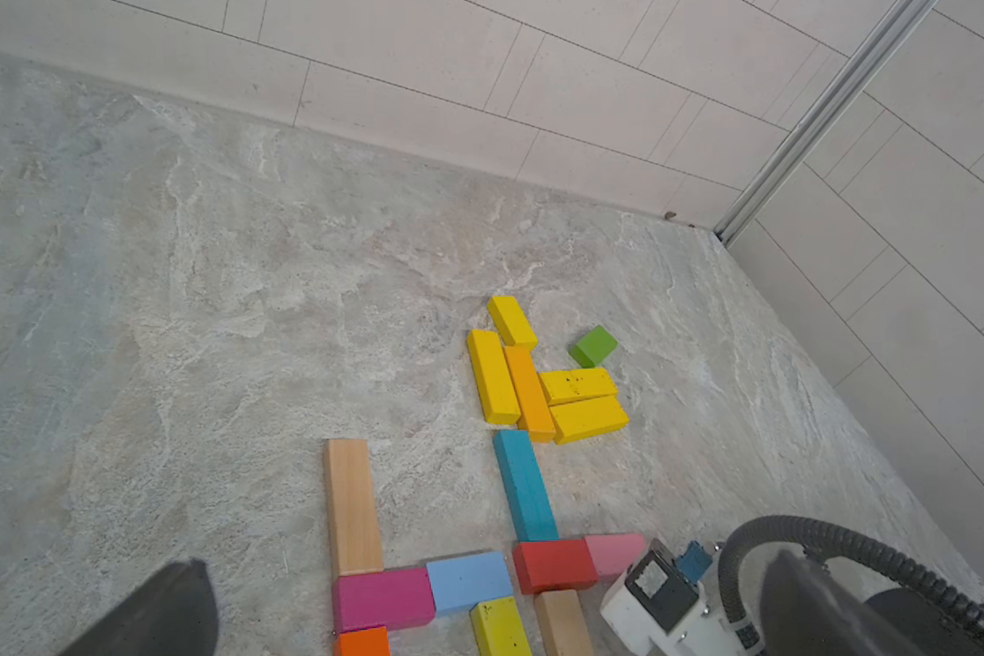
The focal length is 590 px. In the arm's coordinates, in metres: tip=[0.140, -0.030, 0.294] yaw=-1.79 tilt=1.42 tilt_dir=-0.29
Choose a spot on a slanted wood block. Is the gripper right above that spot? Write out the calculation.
Slanted wood block: at (353, 518)
Where the gripper would land: below the picture
Error right in the picture ≈ 0.032 m
Error up in the picture ≈ 0.162 m
Picture right, in the arm's axes = (cos(yaw), sin(yaw)) = (cos(-1.79), sin(-1.79)) = (-0.217, -0.976)
Picture up, in the arm's axes = (-sin(yaw), cos(yaw)) = (0.976, -0.217)
Move = error right × picture right + error up × picture up = 0.032 × (-0.217, -0.976) + 0.162 × (0.976, -0.217) = (0.151, -0.066) m
Target = tip + move = (0.140, -0.030) + (0.151, -0.066) = (0.291, -0.096) m
Distance to move = √(0.151² + (-0.066)²) = 0.165 m
Lined up (within 0.02 m)? 0.165 ≥ 0.02, so no
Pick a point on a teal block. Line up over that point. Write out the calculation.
Teal block: at (518, 464)
Where the gripper would land: below the picture
Error right in the picture ≈ 0.155 m
Error up in the picture ≈ 0.236 m
Picture right, in the arm's axes = (cos(yaw), sin(yaw)) = (cos(-1.79), sin(-1.79)) = (-0.217, -0.976)
Picture up, in the arm's axes = (-sin(yaw), cos(yaw)) = (0.976, -0.217)
Move = error right × picture right + error up × picture up = 0.155 × (-0.217, -0.976) + 0.236 × (0.976, -0.217) = (0.197, -0.202) m
Target = tip + move = (0.140, -0.030) + (0.197, -0.202) = (0.337, -0.232) m
Distance to move = √(0.197² + (-0.202)²) = 0.282 m
Lined up to begin with (within 0.02 m)? 0.282 ≥ 0.02, so no
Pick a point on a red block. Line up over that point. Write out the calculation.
Red block: at (553, 566)
Where the gripper would land: below the picture
Error right in the picture ≈ 0.180 m
Error up in the picture ≈ 0.165 m
Picture right, in the arm's axes = (cos(yaw), sin(yaw)) = (cos(-1.79), sin(-1.79)) = (-0.217, -0.976)
Picture up, in the arm's axes = (-sin(yaw), cos(yaw)) = (0.976, -0.217)
Move = error right × picture right + error up × picture up = 0.180 × (-0.217, -0.976) + 0.165 × (0.976, -0.217) = (0.122, -0.211) m
Target = tip + move = (0.140, -0.030) + (0.122, -0.211) = (0.262, -0.241) m
Distance to move = √(0.122² + (-0.211)²) = 0.244 m
Lined up to begin with (within 0.02 m)? 0.244 ≥ 0.02, so no
